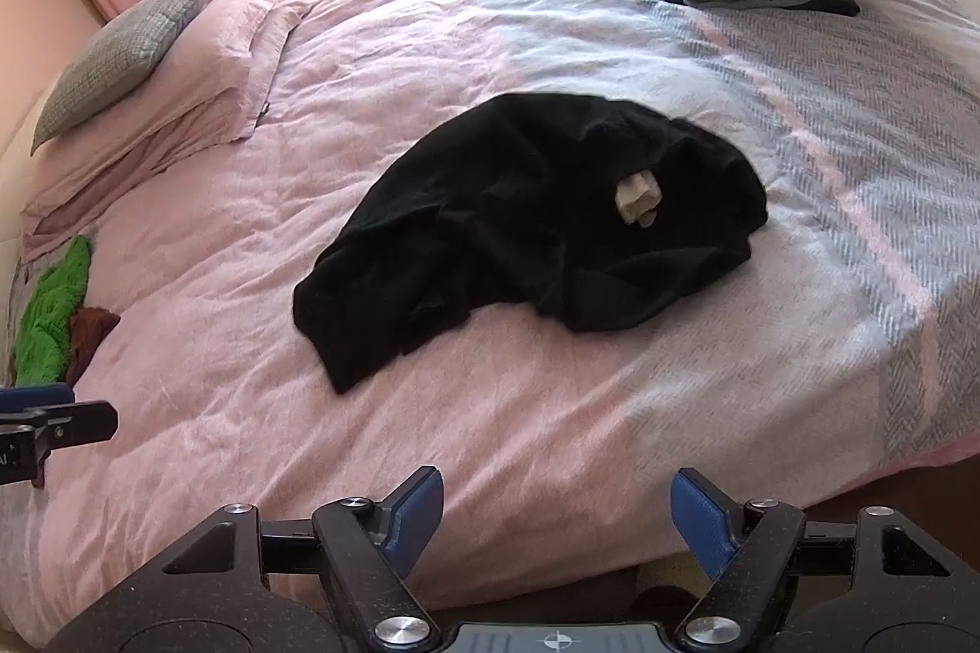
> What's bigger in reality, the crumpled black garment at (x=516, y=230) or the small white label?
crumpled black garment
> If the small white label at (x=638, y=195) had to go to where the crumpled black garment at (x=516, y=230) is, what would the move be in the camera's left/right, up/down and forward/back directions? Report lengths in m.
left: 0.103 / down: 0.025 / forward: 0.026
